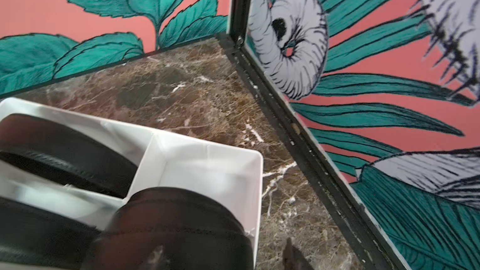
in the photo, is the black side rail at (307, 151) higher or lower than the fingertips Higher
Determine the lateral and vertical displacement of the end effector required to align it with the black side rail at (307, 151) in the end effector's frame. Right 0.138 metres and down 0.092 metres
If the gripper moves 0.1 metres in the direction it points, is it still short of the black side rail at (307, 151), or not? Yes
